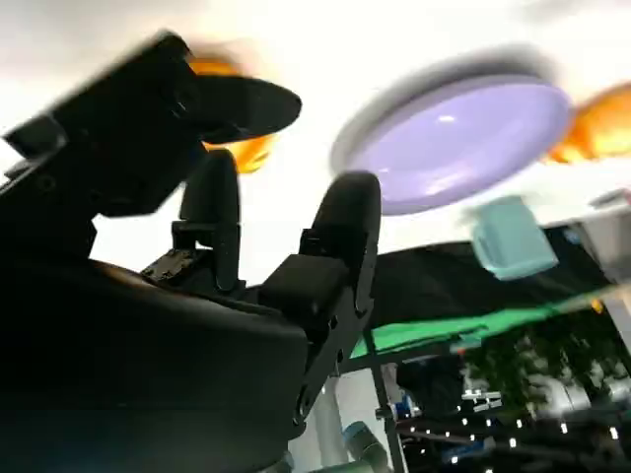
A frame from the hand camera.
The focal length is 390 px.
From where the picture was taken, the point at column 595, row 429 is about 3672 mm away.
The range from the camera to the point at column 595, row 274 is 1113 mm.
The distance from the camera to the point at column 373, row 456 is 1150 mm.
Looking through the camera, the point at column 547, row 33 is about 247 mm away.
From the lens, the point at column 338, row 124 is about 281 mm away.
